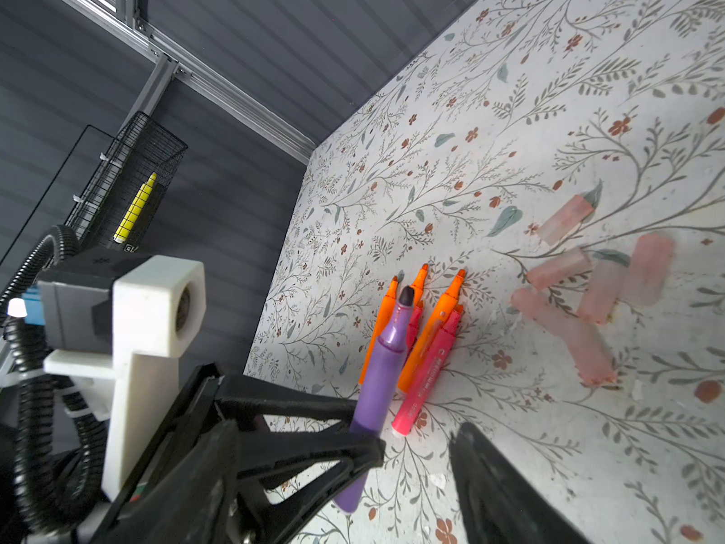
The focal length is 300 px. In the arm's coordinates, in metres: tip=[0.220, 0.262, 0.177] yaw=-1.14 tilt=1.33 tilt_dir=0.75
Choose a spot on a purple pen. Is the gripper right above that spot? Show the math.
Purple pen: at (390, 348)
Going straight down, the gripper lands at: (577, 491)
Gap right in the picture ≈ 0.000 m
Gap up in the picture ≈ 0.036 m
Picture right, in the arm's axes = (cos(yaw), sin(yaw)) = (cos(-1.14), sin(-1.14)) = (0.418, -0.909)
Picture up, in the arm's axes = (-sin(yaw), cos(yaw)) = (0.909, 0.418)
Move = gap right * picture right + gap up * picture up = 0.000 * (0.418, -0.909) + 0.036 * (0.909, 0.418) = (0.033, 0.015) m
Goal = tip + move = (0.220, 0.262) + (0.033, 0.015) = (0.253, 0.277) m
Distance to move = sqrt(0.033^2 + 0.015^2) = 0.036 m
Lined up (within 0.02 m)? 0.036 >= 0.02, so no
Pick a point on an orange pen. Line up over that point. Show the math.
Orange pen: at (447, 301)
Going straight down, the gripper lands at: (577, 491)
Gap right in the picture ≈ -0.040 m
Gap up in the picture ≈ 0.134 m
Picture right, in the arm's axes = (cos(yaw), sin(yaw)) = (cos(-1.14), sin(-1.14)) = (0.418, -0.909)
Picture up, in the arm's axes = (-sin(yaw), cos(yaw)) = (0.909, 0.418)
Move = gap right * picture right + gap up * picture up = -0.040 * (0.418, -0.909) + 0.134 * (0.909, 0.418) = (0.105, 0.092) m
Goal = tip + move = (0.220, 0.262) + (0.105, 0.092) = (0.325, 0.354) m
Distance to move = sqrt(0.105^2 + 0.092^2) = 0.140 m
Lined up before moving (within 0.02 m)? 0.140 >= 0.02, so no
